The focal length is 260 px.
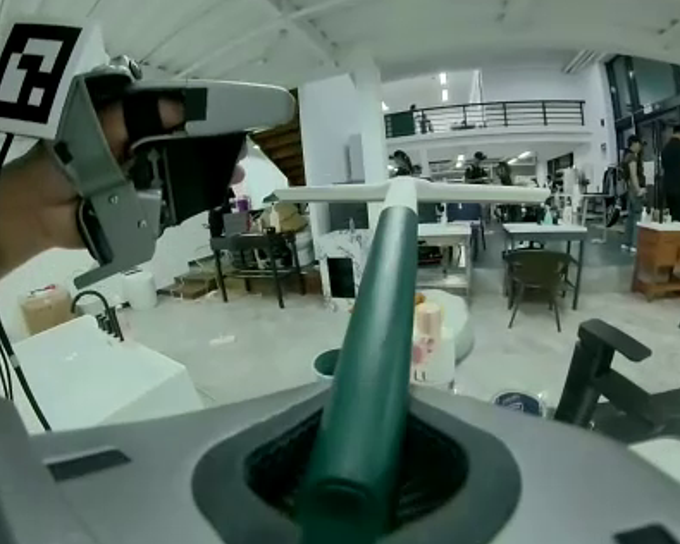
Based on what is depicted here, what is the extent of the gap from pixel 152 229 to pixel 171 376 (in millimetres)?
1026

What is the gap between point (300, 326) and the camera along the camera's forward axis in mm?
2538

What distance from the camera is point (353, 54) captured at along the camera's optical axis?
2264mm

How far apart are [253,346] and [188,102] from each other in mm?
2355

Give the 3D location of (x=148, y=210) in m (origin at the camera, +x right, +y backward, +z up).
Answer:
(-0.122, -0.144, 0.036)

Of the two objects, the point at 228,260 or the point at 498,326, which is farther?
the point at 228,260

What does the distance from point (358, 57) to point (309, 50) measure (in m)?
0.58

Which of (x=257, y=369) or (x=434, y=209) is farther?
(x=434, y=209)

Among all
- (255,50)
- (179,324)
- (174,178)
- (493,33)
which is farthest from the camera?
(179,324)

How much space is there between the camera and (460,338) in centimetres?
165.7

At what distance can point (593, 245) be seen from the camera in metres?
2.78

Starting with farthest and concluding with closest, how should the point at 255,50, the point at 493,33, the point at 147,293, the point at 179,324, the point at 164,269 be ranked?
1. the point at 164,269
2. the point at 147,293
3. the point at 179,324
4. the point at 255,50
5. the point at 493,33

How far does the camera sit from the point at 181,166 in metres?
0.16

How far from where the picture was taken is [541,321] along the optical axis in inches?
74.74

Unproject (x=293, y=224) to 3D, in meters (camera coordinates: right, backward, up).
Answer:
(-0.616, -3.373, 0.617)

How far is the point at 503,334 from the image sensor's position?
1.85m

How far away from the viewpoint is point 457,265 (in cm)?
284.8

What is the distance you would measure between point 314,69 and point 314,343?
2.93m

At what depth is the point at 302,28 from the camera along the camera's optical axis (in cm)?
175.0

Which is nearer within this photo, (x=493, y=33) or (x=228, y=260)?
(x=493, y=33)

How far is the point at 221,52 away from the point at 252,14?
446mm

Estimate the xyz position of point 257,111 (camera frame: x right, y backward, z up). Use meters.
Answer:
(-0.055, -0.147, 0.102)

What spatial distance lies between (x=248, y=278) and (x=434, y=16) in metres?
3.64
